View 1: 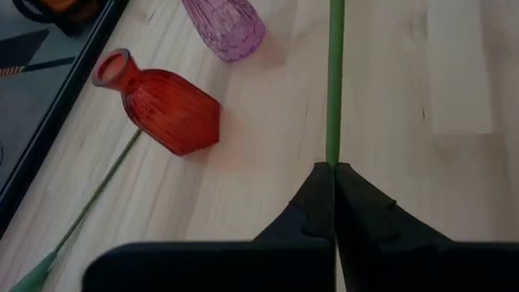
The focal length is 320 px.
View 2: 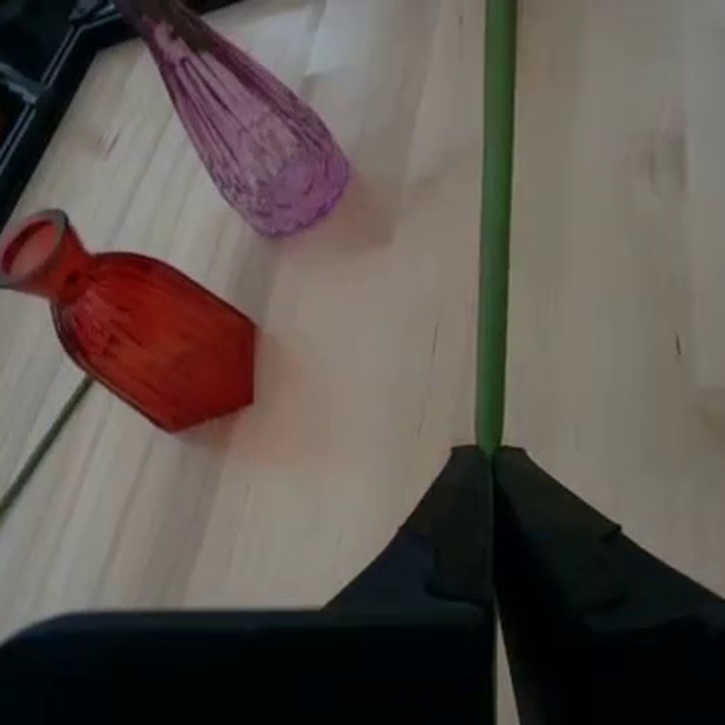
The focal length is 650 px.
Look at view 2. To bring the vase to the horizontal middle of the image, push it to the right.
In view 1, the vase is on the left.
